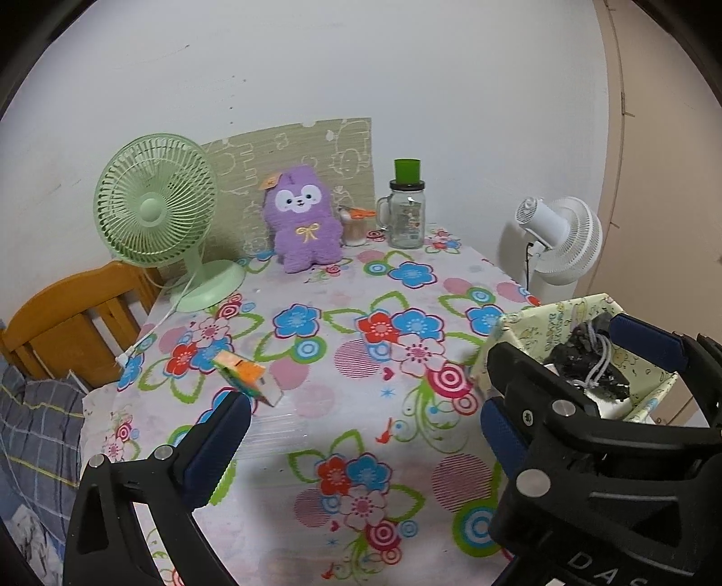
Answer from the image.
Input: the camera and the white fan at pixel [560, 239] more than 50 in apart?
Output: No.
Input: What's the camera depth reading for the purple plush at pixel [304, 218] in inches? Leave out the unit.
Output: 19
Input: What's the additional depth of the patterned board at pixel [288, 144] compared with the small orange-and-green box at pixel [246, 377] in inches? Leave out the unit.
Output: 9
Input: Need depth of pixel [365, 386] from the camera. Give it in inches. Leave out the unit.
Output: 12
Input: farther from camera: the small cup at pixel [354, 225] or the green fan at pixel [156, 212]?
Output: small cup
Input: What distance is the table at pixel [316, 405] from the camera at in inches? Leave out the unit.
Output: 11
